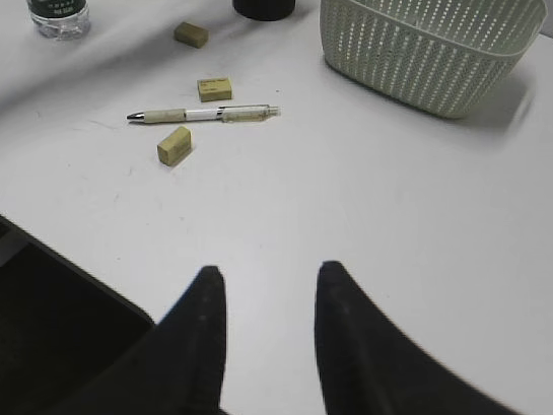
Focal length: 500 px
Ignore everything else; how wide is the tan eraser seen at (176, 147) in mm? Format: JSON
Answer: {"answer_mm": 34}
Tell me the distance between the tan eraser seen at (176, 147) and the basket seen at (428, 40). (Unit: mm) Format: JSON
Answer: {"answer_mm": 244}
